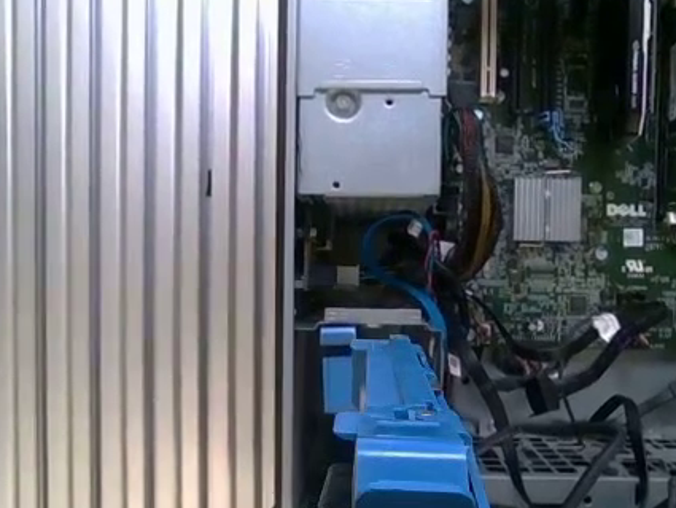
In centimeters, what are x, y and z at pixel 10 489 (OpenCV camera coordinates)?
(-23.9, 17.2, 44.8)

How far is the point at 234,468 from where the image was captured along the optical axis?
0.444m

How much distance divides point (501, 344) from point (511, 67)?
0.182m

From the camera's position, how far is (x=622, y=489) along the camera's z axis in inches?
13.13

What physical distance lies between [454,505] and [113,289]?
39.3 centimetres

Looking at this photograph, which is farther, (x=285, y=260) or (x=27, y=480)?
(x=27, y=480)

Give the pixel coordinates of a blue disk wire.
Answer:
[435, 311]

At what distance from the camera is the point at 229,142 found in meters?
0.450

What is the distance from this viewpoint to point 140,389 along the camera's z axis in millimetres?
447

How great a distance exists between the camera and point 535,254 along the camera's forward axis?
416 mm

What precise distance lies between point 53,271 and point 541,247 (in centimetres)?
34.1

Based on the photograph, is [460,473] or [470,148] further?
[470,148]

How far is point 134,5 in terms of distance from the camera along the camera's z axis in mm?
456

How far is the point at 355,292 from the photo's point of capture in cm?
33.9

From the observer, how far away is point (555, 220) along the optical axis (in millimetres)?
409

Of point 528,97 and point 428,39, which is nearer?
point 428,39

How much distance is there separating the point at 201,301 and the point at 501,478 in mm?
235

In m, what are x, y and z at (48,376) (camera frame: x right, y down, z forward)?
(-0.209, 0.089, 0.450)
